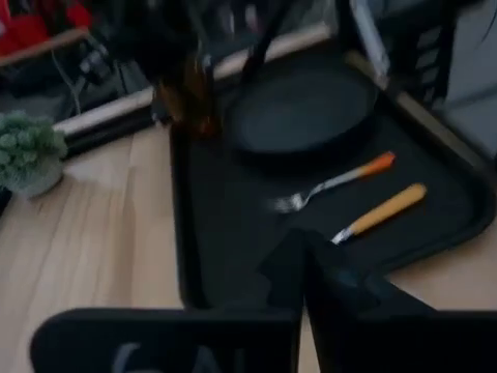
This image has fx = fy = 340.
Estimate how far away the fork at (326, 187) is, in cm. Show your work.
Real size ≈ 16.6 cm
Opposite edges: (273, 210), (392, 160)
Size in the image = √((392 − 273)² + (210 − 160)²) = 129 px
Distance = focal length × real size ÷ size in the image = 340 × 16.6 ÷ 129 = 43.8 cm
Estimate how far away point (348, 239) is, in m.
0.372
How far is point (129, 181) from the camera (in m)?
0.581
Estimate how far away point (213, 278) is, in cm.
38.8
